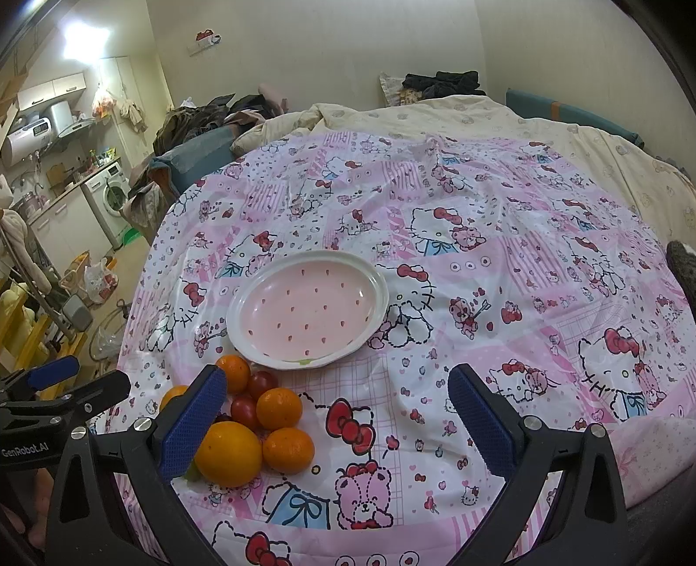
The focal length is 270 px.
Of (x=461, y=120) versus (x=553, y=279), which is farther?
(x=461, y=120)

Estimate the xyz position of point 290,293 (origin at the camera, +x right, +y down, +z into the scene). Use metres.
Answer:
(-0.079, 0.015, 0.370)

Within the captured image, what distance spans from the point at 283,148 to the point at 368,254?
0.552 m

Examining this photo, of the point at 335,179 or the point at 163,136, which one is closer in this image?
the point at 335,179

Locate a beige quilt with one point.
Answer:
[545, 125]

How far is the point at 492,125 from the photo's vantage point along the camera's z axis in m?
0.858

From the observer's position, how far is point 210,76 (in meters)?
1.145

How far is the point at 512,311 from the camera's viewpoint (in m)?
0.284

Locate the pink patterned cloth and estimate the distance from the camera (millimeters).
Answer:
[479, 243], 355 millimeters

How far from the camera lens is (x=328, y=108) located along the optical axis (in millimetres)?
953

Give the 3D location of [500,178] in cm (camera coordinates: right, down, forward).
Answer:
(34.6, -23.8, 51.0)

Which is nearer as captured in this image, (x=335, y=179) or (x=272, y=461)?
(x=272, y=461)

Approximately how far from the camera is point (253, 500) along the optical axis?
0.164m

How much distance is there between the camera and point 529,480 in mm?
40

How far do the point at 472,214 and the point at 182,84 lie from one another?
186.4 centimetres

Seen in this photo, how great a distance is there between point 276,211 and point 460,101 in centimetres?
111.4

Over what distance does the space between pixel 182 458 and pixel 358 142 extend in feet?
2.757

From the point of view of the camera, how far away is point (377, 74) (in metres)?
1.276

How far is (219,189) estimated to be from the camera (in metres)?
0.558
